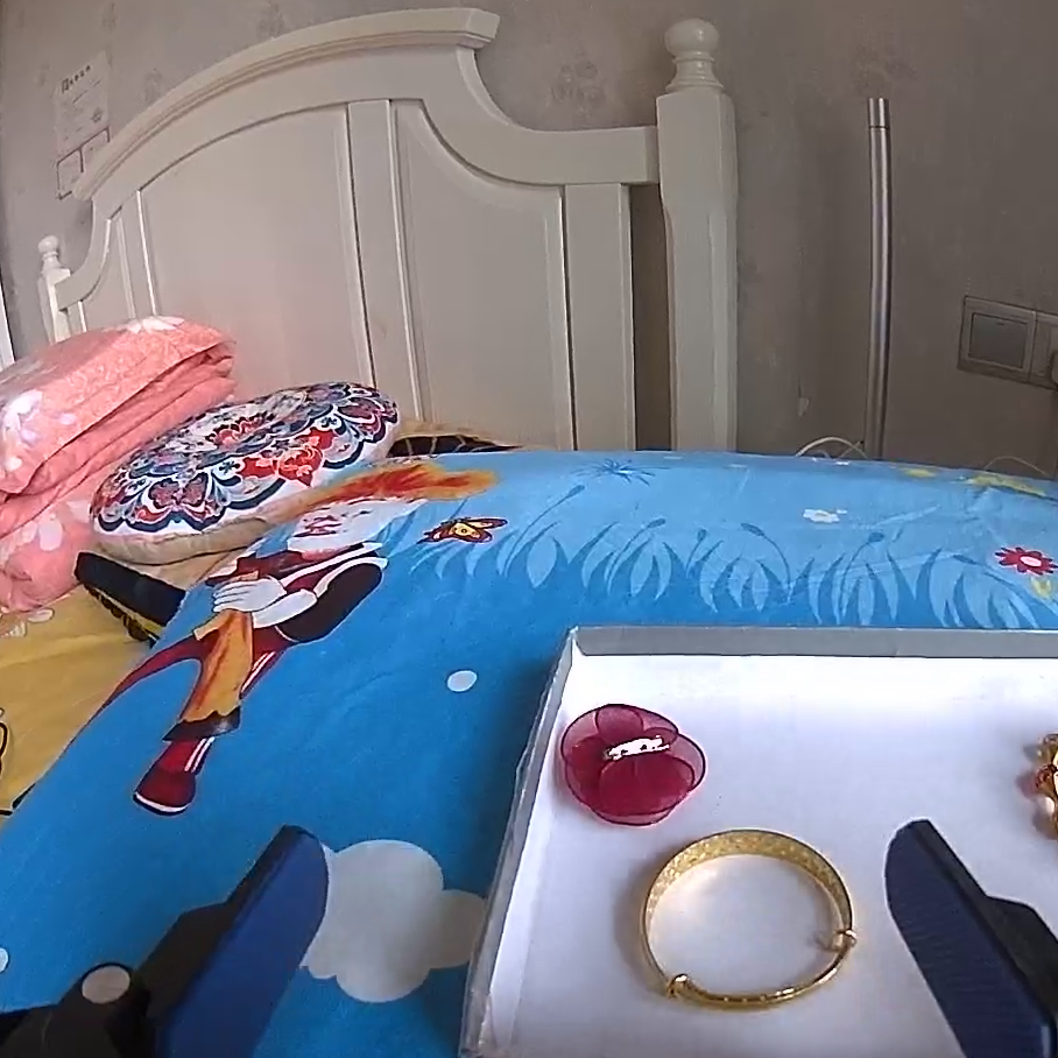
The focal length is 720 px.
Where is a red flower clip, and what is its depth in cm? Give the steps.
Pixel: (634, 763)
Edge pixels: (582, 808), (669, 720)
Apparent span = √((669 - 582)² + (808 - 720)²) = 124 px
Physical span ≈ 4.1 cm
Depth = focal length × physical span / apparent span = 720 × 4.1 / 124 = 23.8 cm
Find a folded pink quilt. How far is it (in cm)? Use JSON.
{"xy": [63, 443], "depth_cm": 75.1}
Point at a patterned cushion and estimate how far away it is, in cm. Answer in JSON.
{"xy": [249, 466], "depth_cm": 61.5}
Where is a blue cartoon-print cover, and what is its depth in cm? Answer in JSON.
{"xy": [727, 559], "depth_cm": 37.5}
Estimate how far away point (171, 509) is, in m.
0.594
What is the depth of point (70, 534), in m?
0.763
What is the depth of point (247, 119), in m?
0.782
